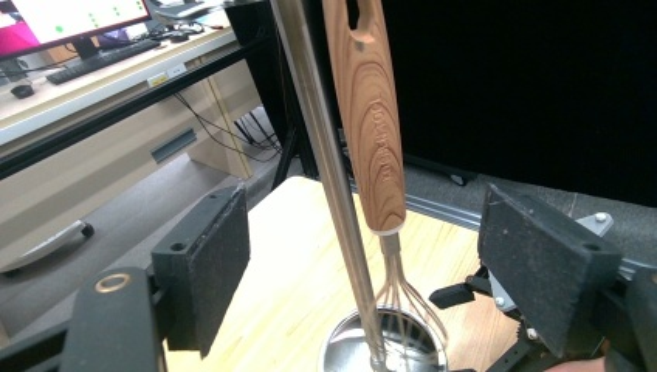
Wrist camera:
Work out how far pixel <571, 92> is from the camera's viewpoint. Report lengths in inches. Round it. 37 in
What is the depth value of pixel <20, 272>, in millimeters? 1567 mm
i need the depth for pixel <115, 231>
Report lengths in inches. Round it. 65 in
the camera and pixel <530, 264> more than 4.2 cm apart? Yes
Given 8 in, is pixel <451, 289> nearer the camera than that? No
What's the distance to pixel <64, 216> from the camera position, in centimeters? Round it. 121 cm
